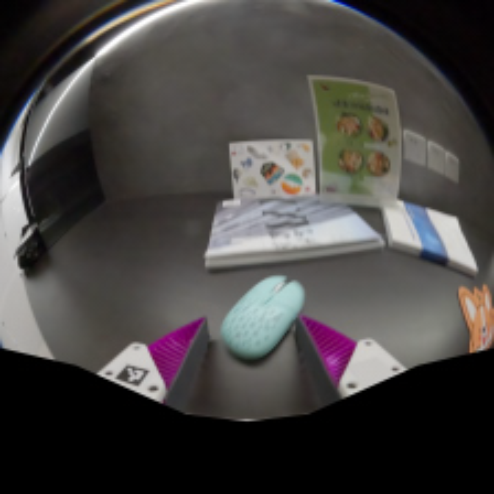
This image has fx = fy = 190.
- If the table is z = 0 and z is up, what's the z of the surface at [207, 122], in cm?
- 21.9 cm.
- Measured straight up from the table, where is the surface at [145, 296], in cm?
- 0.0 cm.
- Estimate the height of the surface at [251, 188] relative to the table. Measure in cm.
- 3.6 cm.
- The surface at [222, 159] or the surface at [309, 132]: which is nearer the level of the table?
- The surface at [222, 159].
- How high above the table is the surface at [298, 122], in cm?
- 19.9 cm.
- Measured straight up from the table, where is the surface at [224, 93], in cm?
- 29.9 cm.
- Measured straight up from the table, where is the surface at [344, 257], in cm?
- 0.0 cm.
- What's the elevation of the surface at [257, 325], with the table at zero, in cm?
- 4.7 cm.
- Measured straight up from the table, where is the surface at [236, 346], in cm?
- 3.5 cm.
